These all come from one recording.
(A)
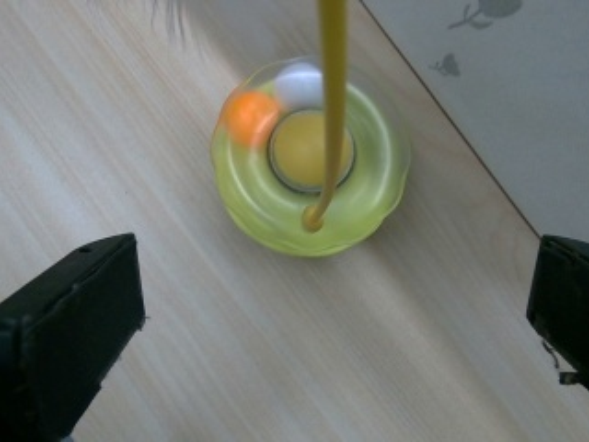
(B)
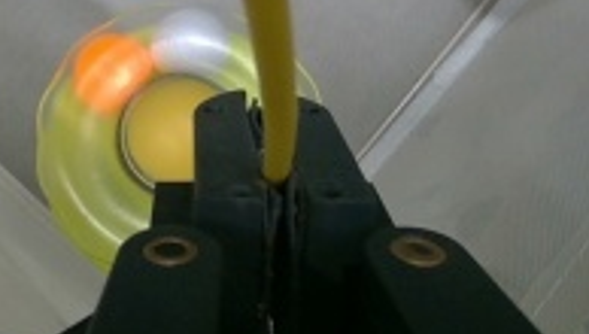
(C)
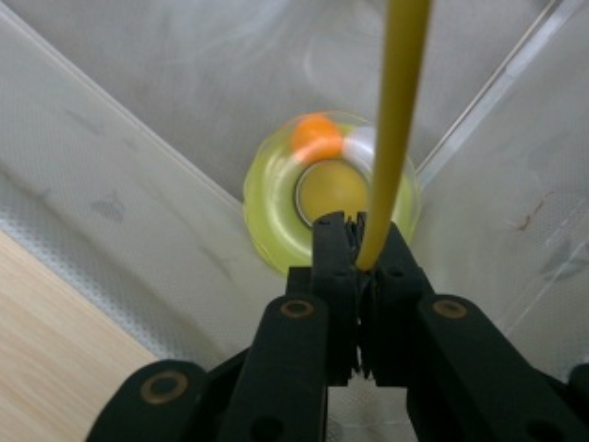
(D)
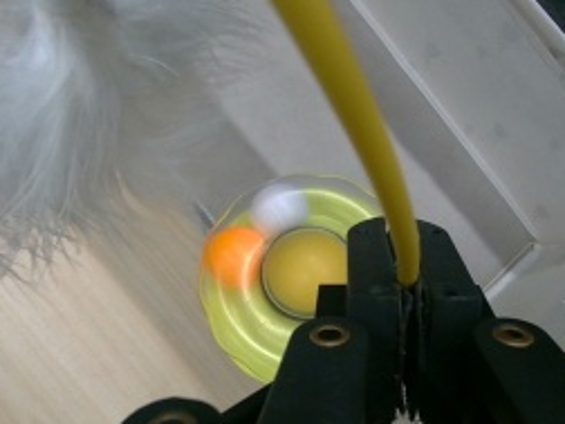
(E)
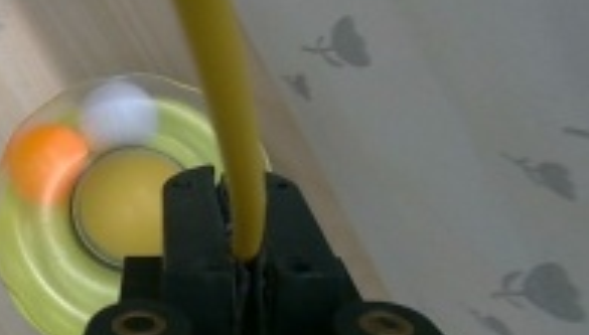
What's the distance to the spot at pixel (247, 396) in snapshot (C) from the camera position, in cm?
5.4
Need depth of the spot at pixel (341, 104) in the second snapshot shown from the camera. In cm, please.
33.2
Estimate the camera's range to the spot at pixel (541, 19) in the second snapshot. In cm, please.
30.9
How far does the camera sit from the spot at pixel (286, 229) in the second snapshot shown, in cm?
9.0
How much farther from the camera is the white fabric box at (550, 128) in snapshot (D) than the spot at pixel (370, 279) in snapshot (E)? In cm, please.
7.7
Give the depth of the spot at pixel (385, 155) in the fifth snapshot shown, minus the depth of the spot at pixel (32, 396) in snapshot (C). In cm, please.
-5.4
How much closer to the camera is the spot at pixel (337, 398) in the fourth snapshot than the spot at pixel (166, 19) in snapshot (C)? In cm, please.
19.9
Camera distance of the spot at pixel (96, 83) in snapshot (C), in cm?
26.9
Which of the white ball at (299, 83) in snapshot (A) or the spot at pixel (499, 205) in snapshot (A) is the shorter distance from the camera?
white ball at (299, 83) in snapshot (A)
